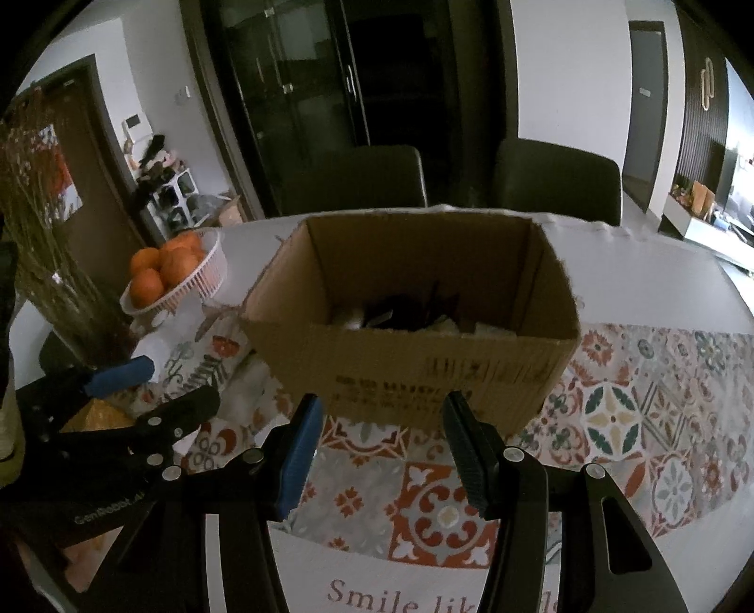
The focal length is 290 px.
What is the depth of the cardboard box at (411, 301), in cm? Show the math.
Actual size ≈ 19.8 cm
Edges: (406, 425), (416, 214)
Size in pixels = √((416 − 406)² + (425 − 214)²) = 211 px
Depth = focal length × actual size / size in pixels = 290 × 19.8 / 211 = 27.2 cm
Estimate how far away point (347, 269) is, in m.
0.321
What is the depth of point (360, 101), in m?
1.103
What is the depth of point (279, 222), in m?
0.632
